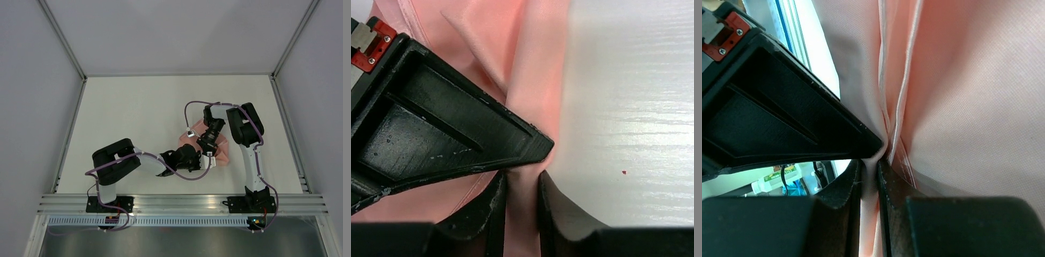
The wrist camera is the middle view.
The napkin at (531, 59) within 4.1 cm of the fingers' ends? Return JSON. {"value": false}
